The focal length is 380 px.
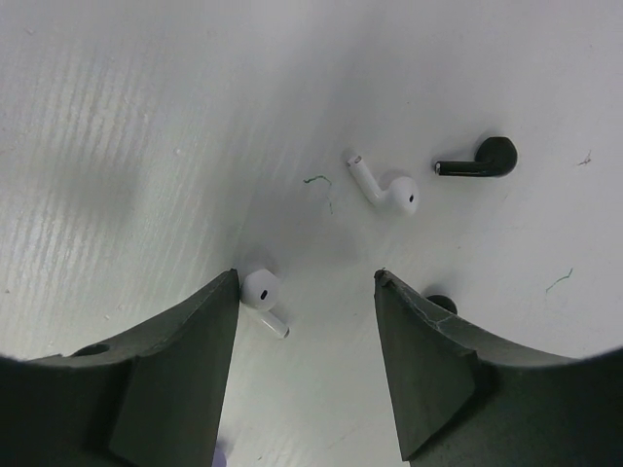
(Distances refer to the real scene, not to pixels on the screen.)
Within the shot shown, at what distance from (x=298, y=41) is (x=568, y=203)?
14.2 centimetres

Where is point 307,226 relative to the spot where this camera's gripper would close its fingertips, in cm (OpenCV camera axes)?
(0.0, -2.0, 0.2)

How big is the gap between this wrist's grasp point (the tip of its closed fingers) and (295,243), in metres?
0.014

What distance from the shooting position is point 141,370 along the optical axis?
6.2 cm

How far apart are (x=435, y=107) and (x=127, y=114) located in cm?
11.3

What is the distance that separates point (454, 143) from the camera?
0.154 meters

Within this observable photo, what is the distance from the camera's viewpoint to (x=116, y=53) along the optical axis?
0.396 ft

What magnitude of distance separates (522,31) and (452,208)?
0.073m

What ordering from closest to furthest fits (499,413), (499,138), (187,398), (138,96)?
1. (499,413)
2. (187,398)
3. (138,96)
4. (499,138)

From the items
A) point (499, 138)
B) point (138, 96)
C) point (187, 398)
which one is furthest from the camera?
point (499, 138)

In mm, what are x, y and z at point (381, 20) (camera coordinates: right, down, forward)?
(25, -76, 134)

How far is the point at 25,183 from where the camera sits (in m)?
0.126

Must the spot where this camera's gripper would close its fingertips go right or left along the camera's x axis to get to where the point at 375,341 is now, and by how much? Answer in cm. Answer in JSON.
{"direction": "right", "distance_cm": 3.1}

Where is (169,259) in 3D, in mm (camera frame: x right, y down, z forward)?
(-54, 9, 144)

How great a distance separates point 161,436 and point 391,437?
0.517 feet

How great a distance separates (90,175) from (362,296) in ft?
0.378

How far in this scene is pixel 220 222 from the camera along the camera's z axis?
14.4 cm

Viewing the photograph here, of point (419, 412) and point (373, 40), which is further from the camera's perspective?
point (373, 40)

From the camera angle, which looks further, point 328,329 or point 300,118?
point 328,329

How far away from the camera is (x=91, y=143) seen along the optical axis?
12.7cm

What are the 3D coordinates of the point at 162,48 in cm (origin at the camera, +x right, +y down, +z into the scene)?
(-4.9, -6.1, 12.3)

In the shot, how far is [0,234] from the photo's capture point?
12.9 cm

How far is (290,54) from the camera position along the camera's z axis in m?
0.131

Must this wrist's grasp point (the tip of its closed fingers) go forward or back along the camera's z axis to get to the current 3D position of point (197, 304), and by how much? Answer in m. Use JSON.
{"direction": "back", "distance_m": 0.044}

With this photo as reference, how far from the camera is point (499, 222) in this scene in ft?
0.558

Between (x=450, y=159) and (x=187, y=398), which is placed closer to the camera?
(x=187, y=398)
